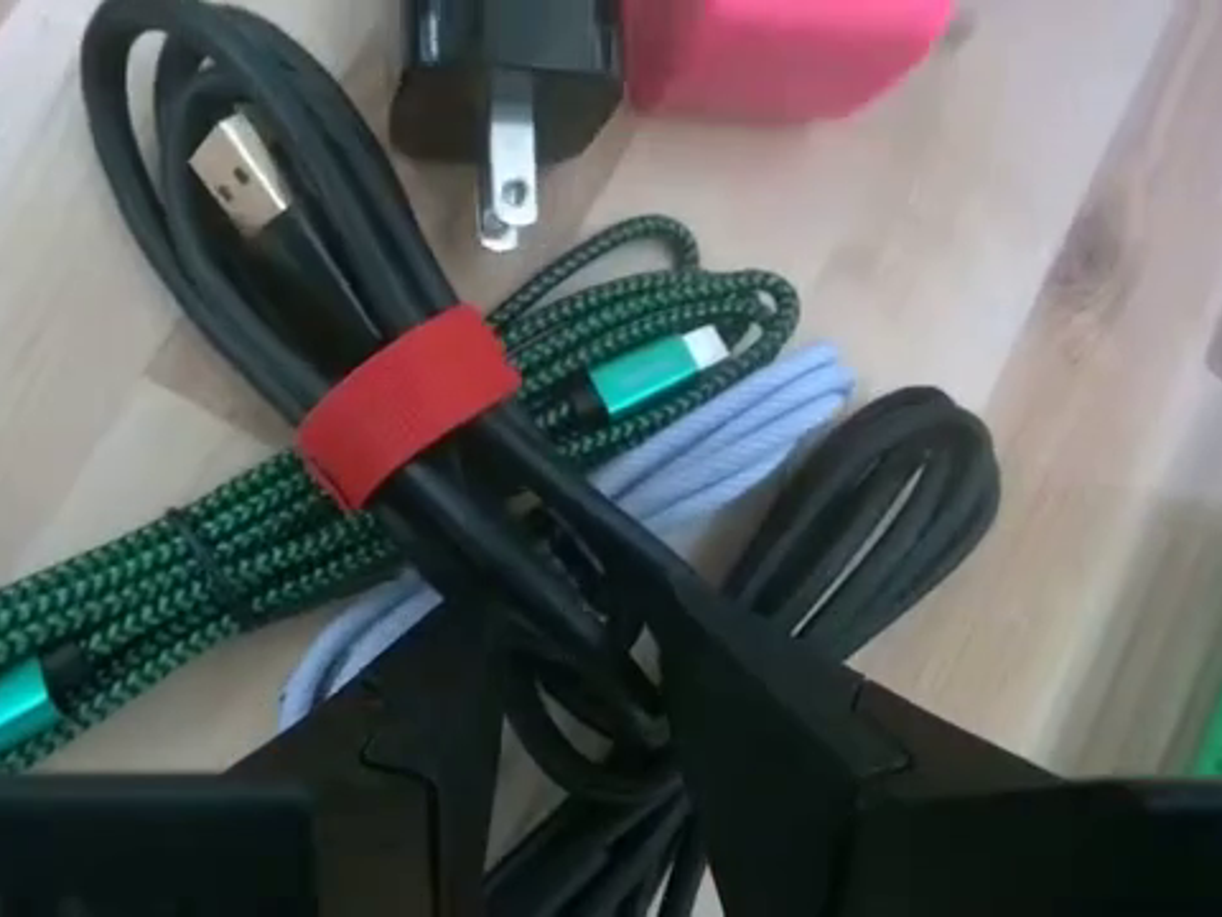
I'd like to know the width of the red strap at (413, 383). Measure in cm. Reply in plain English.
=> The breadth of the red strap at (413, 383) is about 1.3 cm.
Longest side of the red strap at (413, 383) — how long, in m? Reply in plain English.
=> In the real world, the longest dimension of the red strap at (413, 383) is about 0.027 m.
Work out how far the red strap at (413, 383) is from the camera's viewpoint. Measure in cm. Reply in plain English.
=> The red strap at (413, 383) lies at roughly 9.5 cm from the camera.
